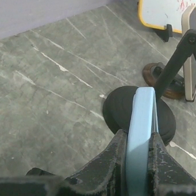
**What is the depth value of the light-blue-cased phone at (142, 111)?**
Depth: 14.5 cm.

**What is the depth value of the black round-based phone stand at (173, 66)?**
Depth: 29.2 cm.

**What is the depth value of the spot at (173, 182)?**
Depth: 7.2 cm.

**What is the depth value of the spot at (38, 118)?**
Depth: 30.9 cm.

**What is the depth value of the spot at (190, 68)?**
Depth: 38.1 cm.

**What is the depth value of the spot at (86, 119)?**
Depth: 33.1 cm.

